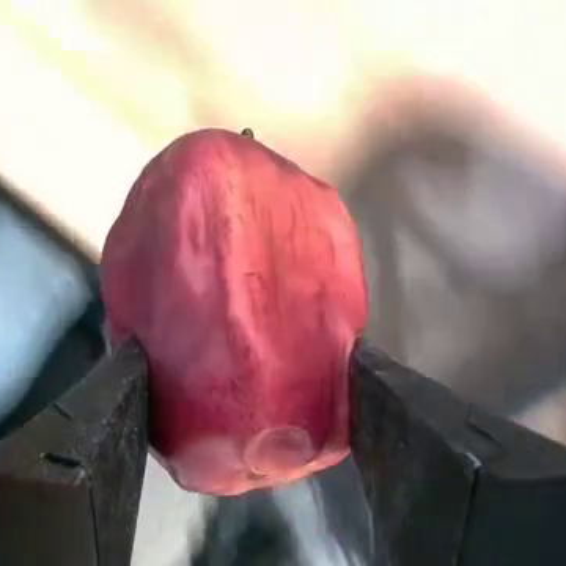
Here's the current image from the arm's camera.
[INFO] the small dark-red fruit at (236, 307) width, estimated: 0.05 metres
